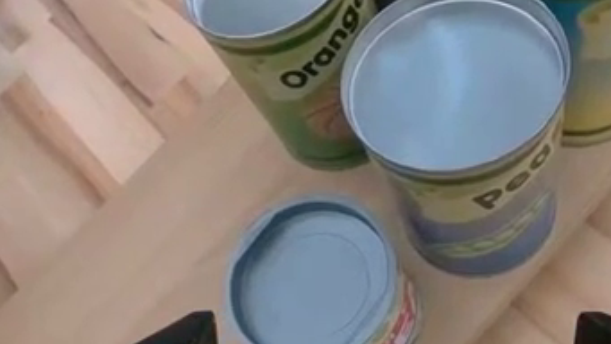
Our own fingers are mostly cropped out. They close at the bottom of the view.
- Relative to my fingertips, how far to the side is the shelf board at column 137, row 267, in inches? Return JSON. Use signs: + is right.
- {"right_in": -4.7}
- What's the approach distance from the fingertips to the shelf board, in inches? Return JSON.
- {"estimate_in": 7.0}
